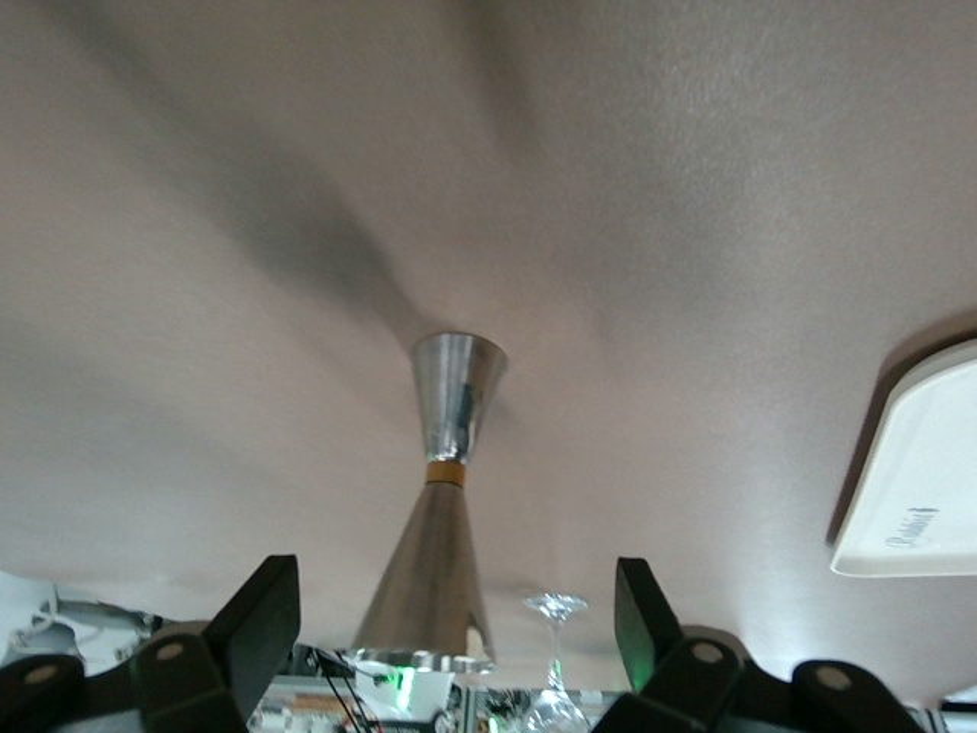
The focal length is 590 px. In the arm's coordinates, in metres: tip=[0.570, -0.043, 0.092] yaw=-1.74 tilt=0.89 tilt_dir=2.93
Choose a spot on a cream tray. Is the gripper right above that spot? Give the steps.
Cream tray: pixel (916, 475)
Where the gripper would land: (476, 318)
Gap right in the image ≈ 0.227 m
Gap up in the image ≈ -0.119 m
Image right, in the arm's axes = (cos(yaw), sin(yaw)) = (cos(-1.74), sin(-1.74)) = (-0.168, -0.986)
Image up, in the arm's axes = (-sin(yaw), cos(yaw)) = (0.986, -0.168)
Move = gap right × image right + gap up × image up = 0.227 × (-0.168, -0.986) + (-0.119) × (0.986, -0.168) = (-0.155, -0.204) m
New position = tip + move = (0.570, -0.043) + (-0.155, -0.204) = (0.415, -0.247) m
Distance to move = √((-0.155)² + (-0.204)²) = 0.256 m
Lined up (within 0.02 m)? 0.256 ≥ 0.02, so no
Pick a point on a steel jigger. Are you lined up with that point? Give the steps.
Steel jigger: pixel (438, 521)
Where the gripper would land: (476, 318)
Gap right in the image ≈ -0.010 m
Gap up in the image ≈ -0.020 m
Image right, in the arm's axes = (cos(yaw), sin(yaw)) = (cos(-1.74), sin(-1.74)) = (-0.168, -0.986)
Image up, in the arm's axes = (-sin(yaw), cos(yaw)) = (0.986, -0.168)
Move = gap right × image right + gap up × image up = -0.010 × (-0.168, -0.986) + (-0.020) × (0.986, -0.168) = (-0.018, 0.013) m
New position = tip + move = (0.570, -0.043) + (-0.018, 0.013) = (0.552, -0.030) m
Distance to move = √((-0.018)² + 0.013²) = 0.022 m
Lined up (within 0.02 m)? 0.022 ≥ 0.02, so no
